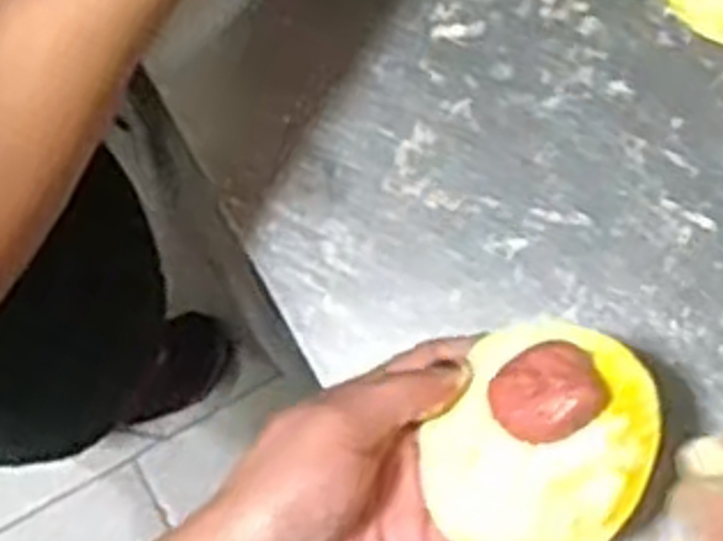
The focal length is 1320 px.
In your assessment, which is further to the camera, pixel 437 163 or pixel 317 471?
pixel 437 163

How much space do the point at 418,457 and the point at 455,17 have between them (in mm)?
219

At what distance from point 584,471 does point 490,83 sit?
201 mm

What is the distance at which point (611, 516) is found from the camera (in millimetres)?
440

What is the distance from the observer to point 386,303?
54.8 centimetres

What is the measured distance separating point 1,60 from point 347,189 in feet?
0.646

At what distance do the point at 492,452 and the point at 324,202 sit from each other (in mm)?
156

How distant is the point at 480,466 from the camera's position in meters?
0.447

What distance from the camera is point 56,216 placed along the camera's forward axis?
41.7 centimetres

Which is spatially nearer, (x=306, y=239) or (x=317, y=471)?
(x=317, y=471)

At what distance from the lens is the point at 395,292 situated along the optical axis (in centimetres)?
54.9

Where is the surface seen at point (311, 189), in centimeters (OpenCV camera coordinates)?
(-2.1, -3.5, 56.1)

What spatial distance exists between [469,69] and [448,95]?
15mm

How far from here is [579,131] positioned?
1.852 ft

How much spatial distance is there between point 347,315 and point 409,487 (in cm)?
11.3

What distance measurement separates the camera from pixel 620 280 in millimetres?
546

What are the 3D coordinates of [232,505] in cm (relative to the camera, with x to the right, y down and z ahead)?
(-4.0, 7.3, 41.1)

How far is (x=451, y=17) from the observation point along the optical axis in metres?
0.580

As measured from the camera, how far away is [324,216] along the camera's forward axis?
0.557 metres

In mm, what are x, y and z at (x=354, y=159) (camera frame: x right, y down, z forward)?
(-3, -48, 565)

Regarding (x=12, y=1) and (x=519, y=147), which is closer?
(x=12, y=1)
